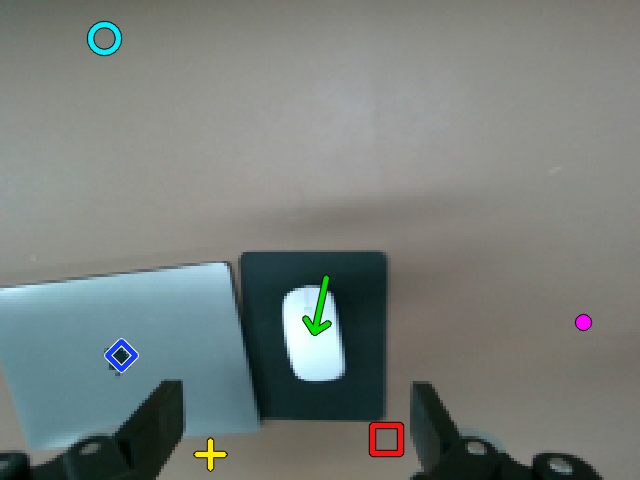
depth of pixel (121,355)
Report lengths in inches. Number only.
17.6
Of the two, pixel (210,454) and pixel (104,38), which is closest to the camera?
pixel (104,38)
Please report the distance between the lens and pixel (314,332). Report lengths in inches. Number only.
16.3
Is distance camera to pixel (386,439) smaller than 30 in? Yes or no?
Yes
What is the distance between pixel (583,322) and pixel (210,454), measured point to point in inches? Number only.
18.3
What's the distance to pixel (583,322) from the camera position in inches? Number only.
16.3
